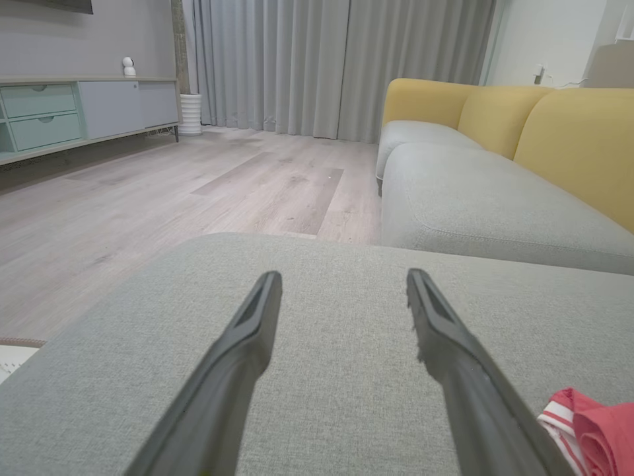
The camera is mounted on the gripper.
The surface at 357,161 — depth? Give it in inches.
Roughly 108.0 in

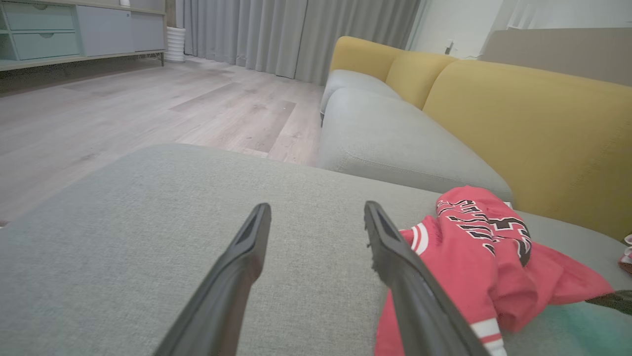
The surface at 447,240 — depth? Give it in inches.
Roughly 8.8 in

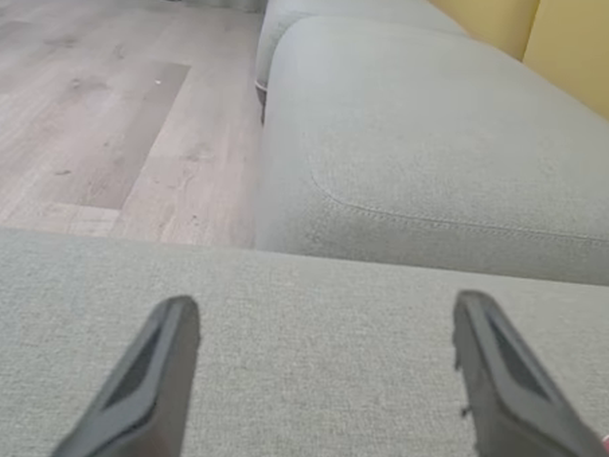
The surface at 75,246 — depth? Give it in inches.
Roughly 17.0 in

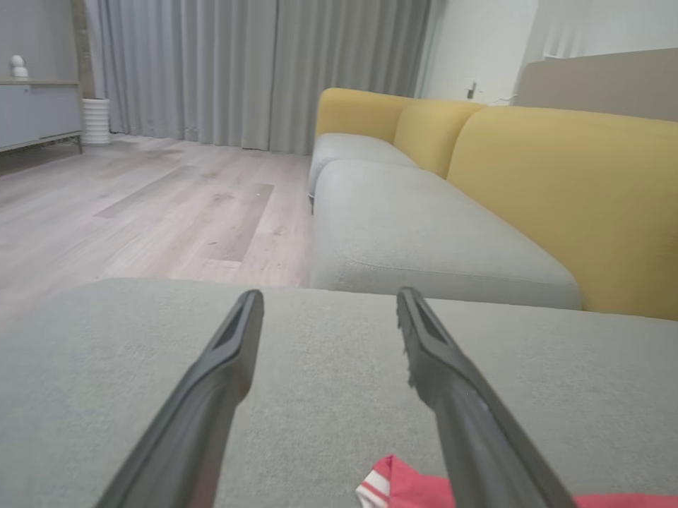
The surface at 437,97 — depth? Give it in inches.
Roughly 111.9 in

